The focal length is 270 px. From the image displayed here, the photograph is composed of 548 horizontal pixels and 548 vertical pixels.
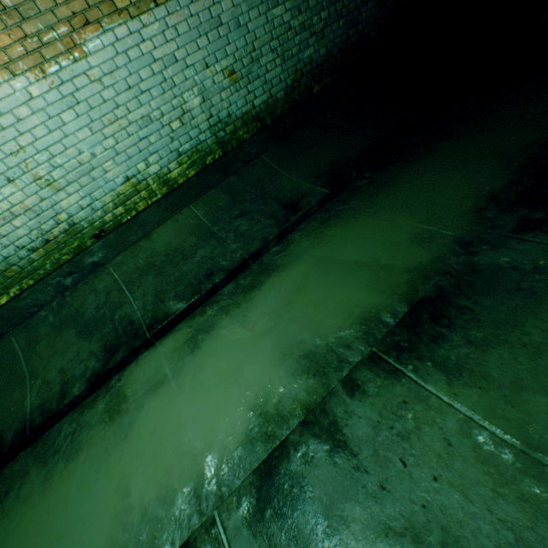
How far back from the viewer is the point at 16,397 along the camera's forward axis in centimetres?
274

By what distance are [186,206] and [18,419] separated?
9.18 ft

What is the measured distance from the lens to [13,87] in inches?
99.6

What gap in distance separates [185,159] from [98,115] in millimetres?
999

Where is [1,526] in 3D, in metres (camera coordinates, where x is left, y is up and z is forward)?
(2.01, -1.86, 2.02)

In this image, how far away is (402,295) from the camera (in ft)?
6.72

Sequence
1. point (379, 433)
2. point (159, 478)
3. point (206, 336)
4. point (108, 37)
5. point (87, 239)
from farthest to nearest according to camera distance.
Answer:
point (87, 239)
point (108, 37)
point (206, 336)
point (159, 478)
point (379, 433)

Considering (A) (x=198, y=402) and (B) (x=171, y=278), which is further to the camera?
(B) (x=171, y=278)

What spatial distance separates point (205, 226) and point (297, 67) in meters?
2.69

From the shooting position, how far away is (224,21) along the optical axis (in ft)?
10.6

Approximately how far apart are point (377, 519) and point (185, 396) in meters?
1.53

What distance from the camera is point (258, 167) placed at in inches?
152

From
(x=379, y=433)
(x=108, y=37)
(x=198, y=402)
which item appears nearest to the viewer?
(x=379, y=433)

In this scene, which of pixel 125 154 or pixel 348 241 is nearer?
pixel 348 241

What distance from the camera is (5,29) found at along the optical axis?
93.0 inches

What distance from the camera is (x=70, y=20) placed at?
8.37 ft

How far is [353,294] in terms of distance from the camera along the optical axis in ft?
7.32

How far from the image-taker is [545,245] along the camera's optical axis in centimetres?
173

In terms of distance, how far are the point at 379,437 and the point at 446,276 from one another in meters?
1.14

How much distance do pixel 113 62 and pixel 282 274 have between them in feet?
9.23

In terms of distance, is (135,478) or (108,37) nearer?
(135,478)

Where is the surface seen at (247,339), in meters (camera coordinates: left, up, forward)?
(0.22, -0.56, 2.33)

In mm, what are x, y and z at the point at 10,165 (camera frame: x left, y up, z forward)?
(2620, 1078, 2727)
